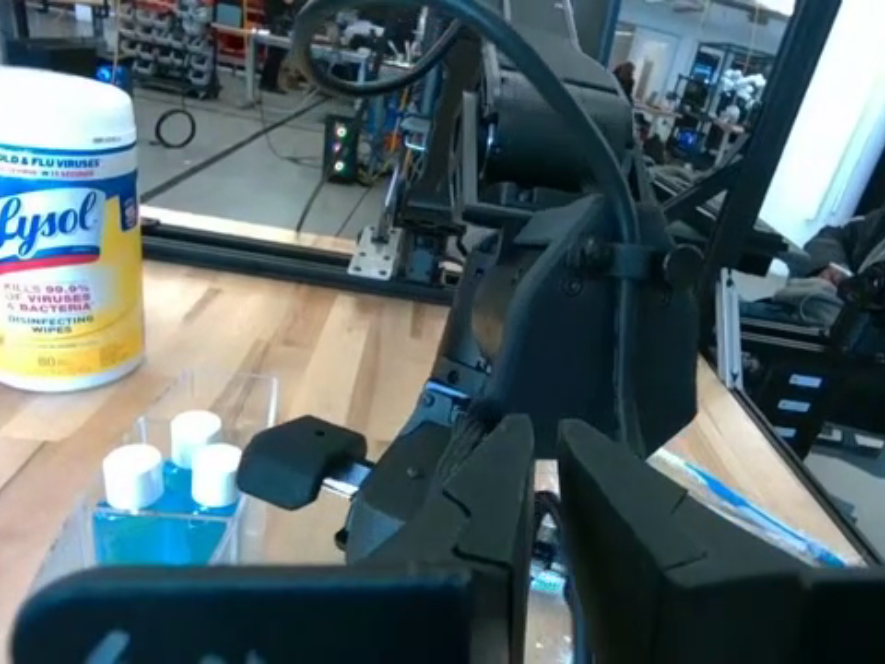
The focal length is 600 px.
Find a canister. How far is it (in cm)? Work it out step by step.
Pixel: (39, 220)
Opposite edges: (32, 69), (45, 392)
Apparent size = √((45 - 32)² + (392 - 69)²) = 323 px
Physical size ≈ 22.0 cm
Distance from the camera = focal length · physical size / apparent size = 600 · 22.0 / 323 = 40.9 cm
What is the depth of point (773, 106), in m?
0.649
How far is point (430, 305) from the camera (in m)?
0.719
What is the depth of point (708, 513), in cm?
7.0
